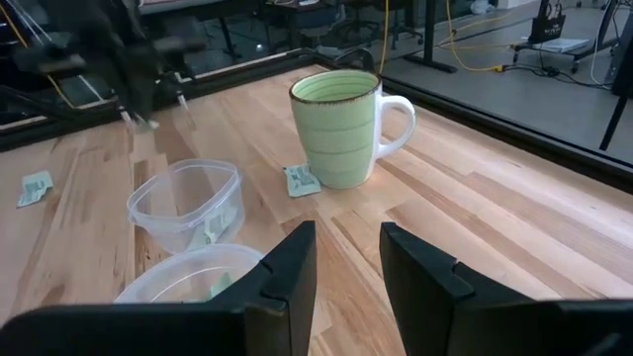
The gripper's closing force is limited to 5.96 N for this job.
From the camera, how far is the green mug at [342, 128] (mm)?
=> 285 millimeters
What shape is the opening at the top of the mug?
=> The mug's opening is round.
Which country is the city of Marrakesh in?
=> Marrakesh is in Morocco.
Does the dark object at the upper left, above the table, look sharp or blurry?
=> Blurry
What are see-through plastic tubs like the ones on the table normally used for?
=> They are normally used for storing food or small items.
closer to camera: the point at [40, 168] or the point at [12, 112]?
=> The point at [40, 168]
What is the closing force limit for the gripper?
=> 5.96 N
